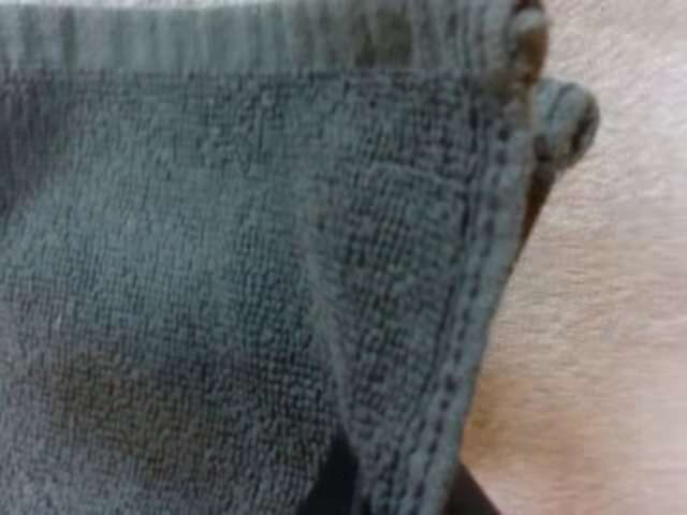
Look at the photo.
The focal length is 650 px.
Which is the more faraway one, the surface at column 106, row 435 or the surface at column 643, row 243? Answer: the surface at column 643, row 243
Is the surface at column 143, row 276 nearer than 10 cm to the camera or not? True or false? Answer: false
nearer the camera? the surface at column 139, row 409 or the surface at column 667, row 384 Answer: the surface at column 139, row 409
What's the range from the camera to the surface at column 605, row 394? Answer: 21.6 cm
